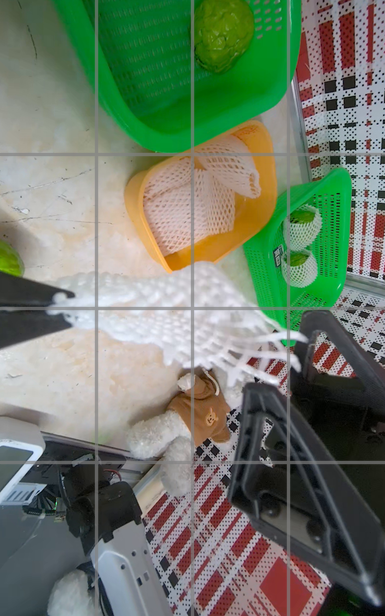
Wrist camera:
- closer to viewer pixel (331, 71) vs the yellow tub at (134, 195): The yellow tub at (134, 195)
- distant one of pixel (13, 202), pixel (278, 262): Pixel (278, 262)
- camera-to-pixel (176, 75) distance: 32 centimeters
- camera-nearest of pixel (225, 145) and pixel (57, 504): Pixel (225, 145)
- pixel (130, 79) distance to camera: 29 centimeters
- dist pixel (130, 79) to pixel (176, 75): 6 centimeters
